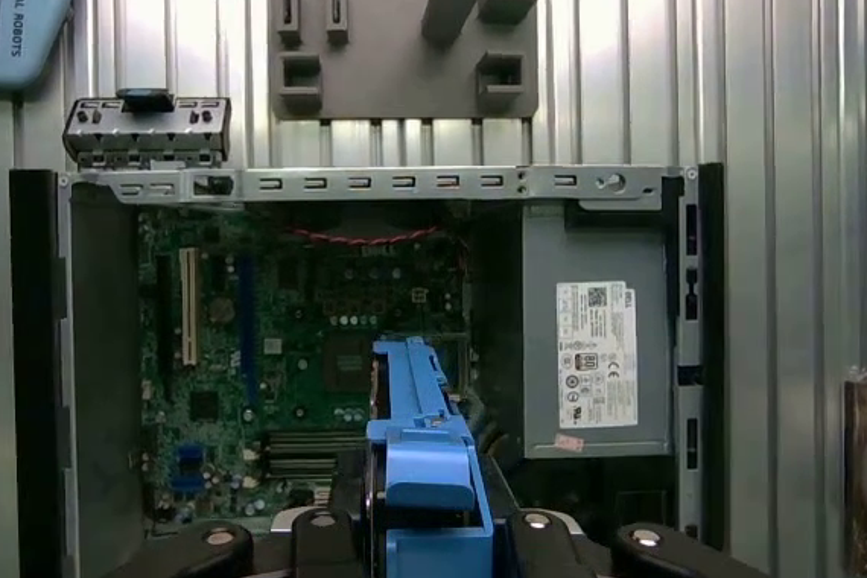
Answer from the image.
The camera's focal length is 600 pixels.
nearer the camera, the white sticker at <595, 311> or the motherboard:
the white sticker
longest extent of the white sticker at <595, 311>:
8 centimeters
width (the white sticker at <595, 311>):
4 centimeters
